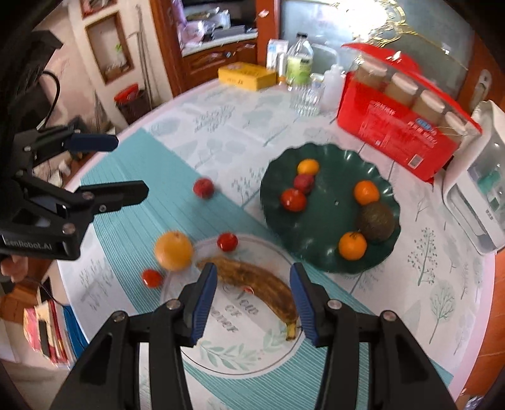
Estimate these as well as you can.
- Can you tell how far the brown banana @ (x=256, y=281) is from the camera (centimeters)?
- About 21.4 centimeters.
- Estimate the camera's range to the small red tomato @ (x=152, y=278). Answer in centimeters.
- Depth: 22.6 centimeters.
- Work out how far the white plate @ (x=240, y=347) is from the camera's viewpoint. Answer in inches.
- The white plate @ (x=240, y=347) sits about 8.0 inches away.
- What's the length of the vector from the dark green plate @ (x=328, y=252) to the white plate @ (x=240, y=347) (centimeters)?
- They're about 17.4 centimeters apart.
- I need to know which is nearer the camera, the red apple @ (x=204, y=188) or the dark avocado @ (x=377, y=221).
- It looks like the dark avocado is nearer.
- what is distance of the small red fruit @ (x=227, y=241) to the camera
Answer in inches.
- Around 9.9 inches.
